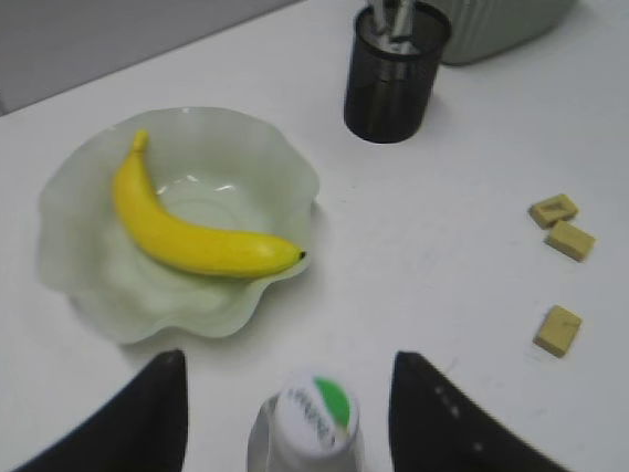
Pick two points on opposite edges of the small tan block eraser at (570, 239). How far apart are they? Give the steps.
Real size ≈ 2.2 cm
Opposite edges: (564, 252), (577, 228)
Size in the image = √((577 - 564)² + (252 - 228)²) = 27 px
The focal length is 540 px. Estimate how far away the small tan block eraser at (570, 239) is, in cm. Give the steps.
Distance = focal length × real size / size in the image = 540 × 2.2 / 27 = 44.0 cm
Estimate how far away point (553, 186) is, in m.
0.480
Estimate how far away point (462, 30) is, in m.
0.537
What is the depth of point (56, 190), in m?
0.422
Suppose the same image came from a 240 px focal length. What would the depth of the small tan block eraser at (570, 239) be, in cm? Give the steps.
Distance = focal length × real size / size in the image = 240 × 2.2 / 27 = 19.6 cm
